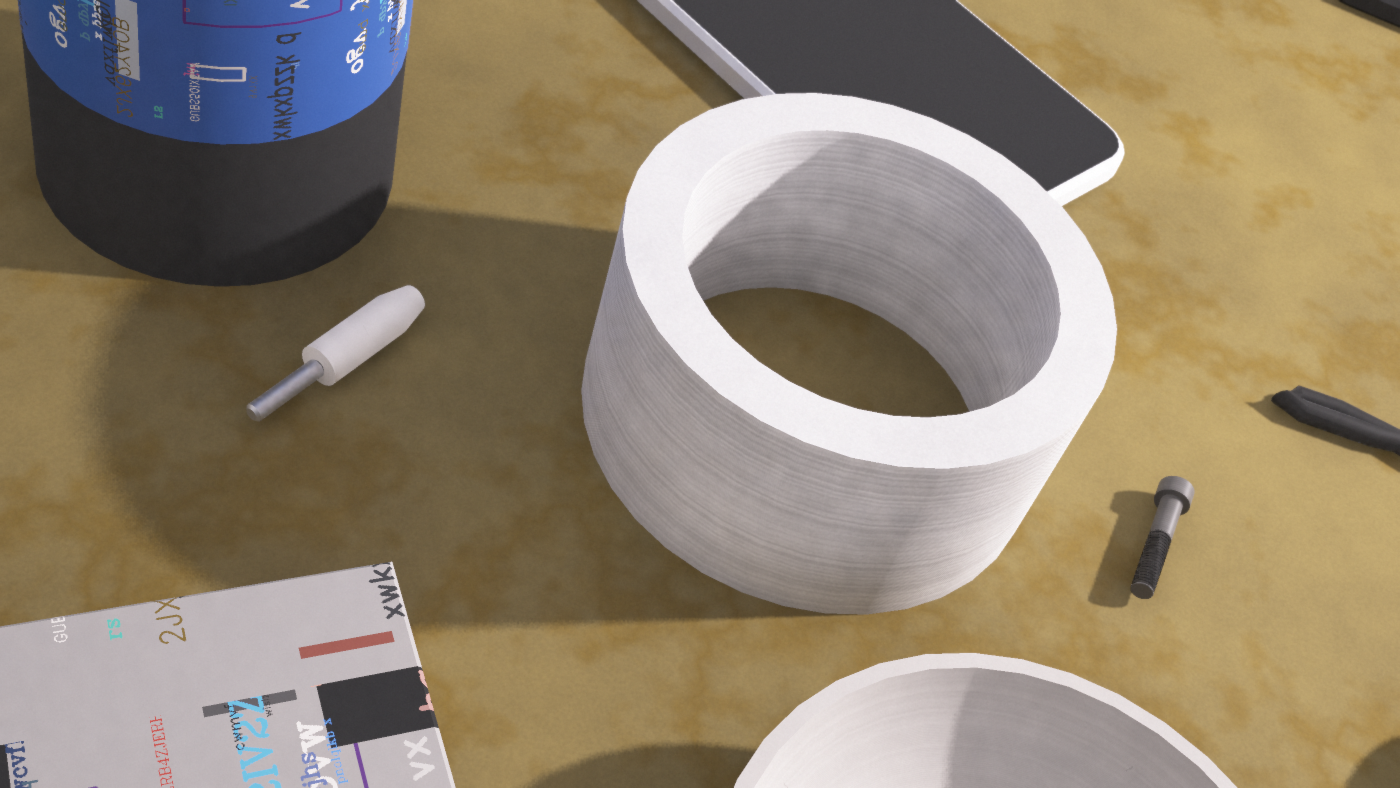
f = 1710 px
<question>Now find how far the plug at pixel column 345, row 347 is from the bolt at pixel column 1161, row 533. Use m. A rough figure will do.</question>
<answer>0.17</answer>
<question>Now find how far pixel column 184, row 41 is from pixel column 909, row 429. Use m. A rough figure will do.</question>
<answer>0.15</answer>
<question>Now find how far pixel column 740, row 175 is from pixel column 43, row 714. Use m. A rough figure will do.</question>
<answer>0.17</answer>
